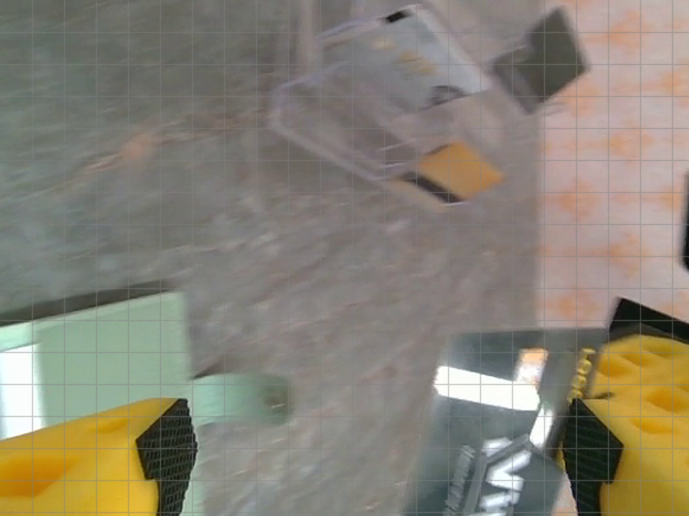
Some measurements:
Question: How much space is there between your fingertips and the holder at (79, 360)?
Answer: 14.2 centimetres.

